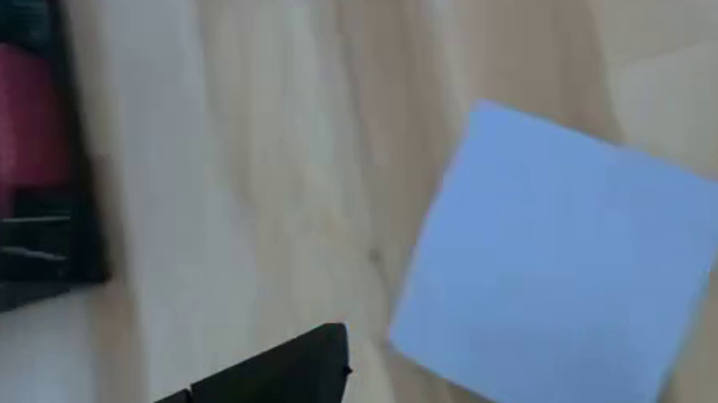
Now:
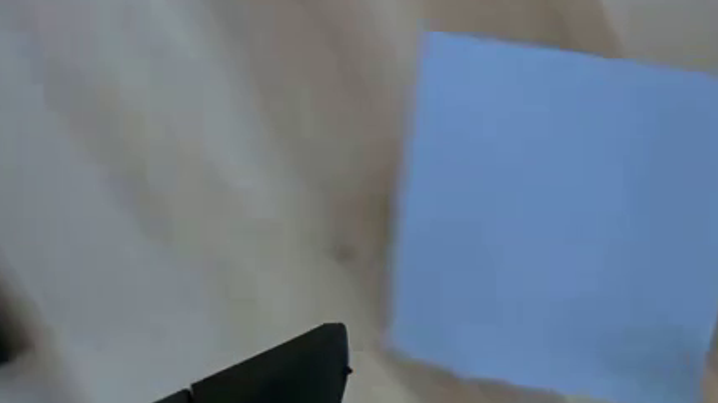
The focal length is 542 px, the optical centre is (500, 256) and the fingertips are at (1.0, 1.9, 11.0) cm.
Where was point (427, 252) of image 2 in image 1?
[439, 266]
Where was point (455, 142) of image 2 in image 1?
[482, 185]
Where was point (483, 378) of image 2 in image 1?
[456, 384]
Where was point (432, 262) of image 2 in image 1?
[441, 275]
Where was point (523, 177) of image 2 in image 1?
[527, 222]
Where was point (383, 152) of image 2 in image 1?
[429, 186]
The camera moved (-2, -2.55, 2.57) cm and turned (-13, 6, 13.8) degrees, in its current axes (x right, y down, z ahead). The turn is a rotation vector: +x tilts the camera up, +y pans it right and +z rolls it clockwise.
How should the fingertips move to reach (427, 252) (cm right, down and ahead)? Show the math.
In image 1: (439, 266)
Lens distortion: small
With the camera's turn undone = (439, 266) rotated by (13, -6, -13.8) degrees = (368, 164)
Disparity in y = 164 - 252 = -88 px
Pixels from centre = 164 - 256 = -92 px
Depth = (focal length * move down - pixels from centre * move ahead) / disparity = (542 * (-2.55) - (-92) * 2.57) / (-88) = (-1382.1 - (-236.44)) / (-88) = -1145.66 / (-88) = 13.0 cm
Right of the camera = (x - centre x) * depth / focal length = (427 - 500) * 13.0 / 542 = -1.8 cm
Down from the camera = (y - centre y) * depth / focal length = (252 - 256) * 13.0 / 542 = -0.1 cm
From the fingertips = (right, down, depth) - fingertips = (-1.8, -0.1, 13.0) - (1.0, 1.9, 11.0) = (-2.8, -2.0, 2.0) cm
Would the fingertips close on that exact spot? no
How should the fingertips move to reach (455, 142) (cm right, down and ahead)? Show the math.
In image 1: (482, 185)
Lens distortion: small
With the camera's turn undone = (482, 185) rotated by (13, -6, -13.8) degrees = (389, 67)
Disparity in y = 67 - 142 = -75 px
Pixels from centre = 67 - 256 = -189 px
Depth = (focal length * move down - pixels from centre * move ahead) / disparity = (542 * (-2.55) - (-189) * 2.57) / (-75) = (-1382.1 - (-485.73)) / (-75) = -896.37 / (-75) = 12.0 cm
Right of the camera = (x - centre x) * depth / focal length = (455 - 500) * 12.0 / 542 = -1.0 cm
Down from the camera = (y - centre y) * depth / focal length = (142 - 256) * 12.0 / 542 = -2.5 cm
From the fingertips = (right, down, depth) - fingertips = (-1.0, -2.5, 12.0) - (1.0, 1.9, 11.0) = (-2.0, -4.4, 1.0) cm
Would the fingertips close on that exact spot? no
